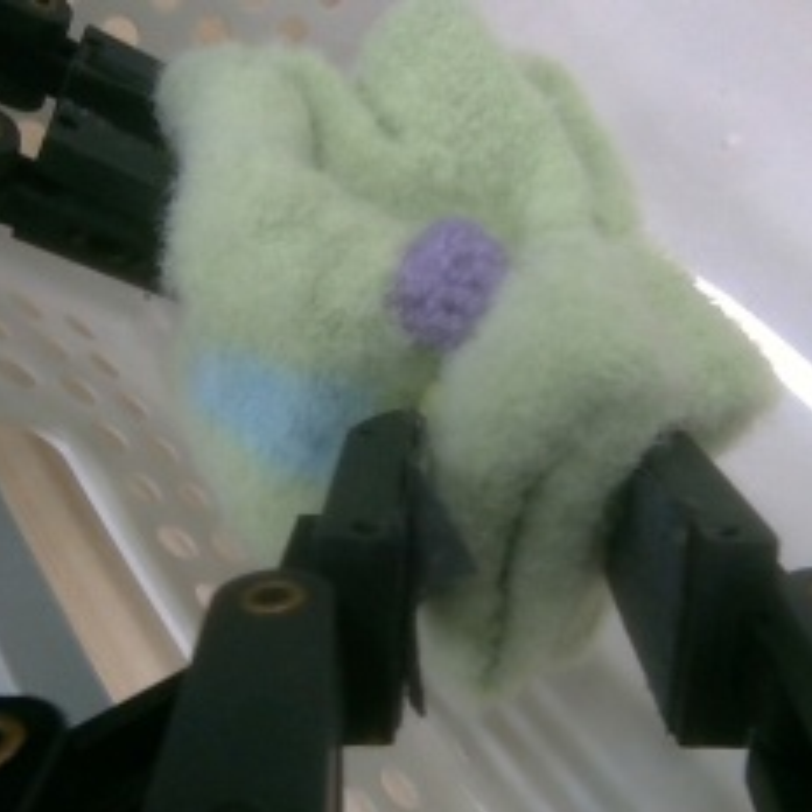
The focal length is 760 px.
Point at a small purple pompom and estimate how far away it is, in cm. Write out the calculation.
Position in the image: (453, 267)
Endpoints: (405, 263), (489, 305)
Size in pixels = √((489 - 405)² + (305 - 263)²) = 94 px
True size ≈ 1.1 cm
Distance = focal length × true size / size in pixels = 760 × 1.1 / 94 = 8.9 cm
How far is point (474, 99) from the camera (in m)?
0.10
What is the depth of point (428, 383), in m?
0.09
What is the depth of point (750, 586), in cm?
6.9
